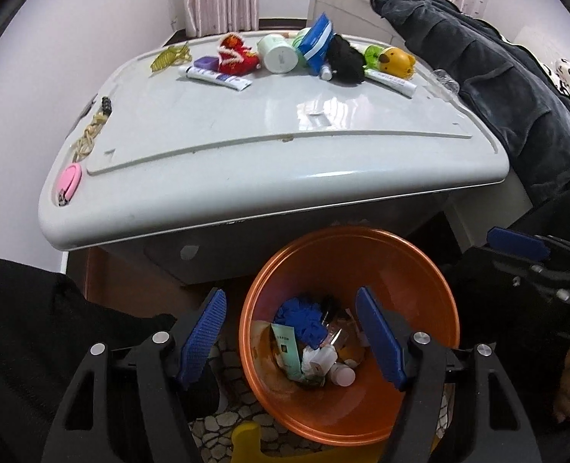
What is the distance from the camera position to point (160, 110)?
0.23m

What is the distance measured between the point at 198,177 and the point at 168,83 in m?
0.22

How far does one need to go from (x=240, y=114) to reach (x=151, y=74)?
0.24 m

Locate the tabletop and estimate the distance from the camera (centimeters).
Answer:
(214, 145), 19.5 centimeters

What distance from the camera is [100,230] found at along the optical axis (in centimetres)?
15.3

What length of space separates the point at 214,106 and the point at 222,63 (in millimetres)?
96

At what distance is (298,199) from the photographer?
0.585ft

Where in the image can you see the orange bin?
[425,291]

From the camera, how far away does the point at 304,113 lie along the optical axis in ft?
0.74

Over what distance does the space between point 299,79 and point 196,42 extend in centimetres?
28.8

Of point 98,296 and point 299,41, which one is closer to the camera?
point 299,41

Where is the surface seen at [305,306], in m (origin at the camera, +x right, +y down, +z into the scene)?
(0.035, 0.133, 0.401)

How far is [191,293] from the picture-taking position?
501 mm

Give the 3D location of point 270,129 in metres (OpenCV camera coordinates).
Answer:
(-0.014, -0.097, 0.209)

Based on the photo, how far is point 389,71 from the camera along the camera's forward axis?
27.1cm

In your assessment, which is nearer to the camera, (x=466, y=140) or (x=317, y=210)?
(x=317, y=210)

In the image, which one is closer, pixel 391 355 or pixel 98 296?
pixel 391 355

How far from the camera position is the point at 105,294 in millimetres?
475

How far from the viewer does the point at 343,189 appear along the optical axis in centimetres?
18.3
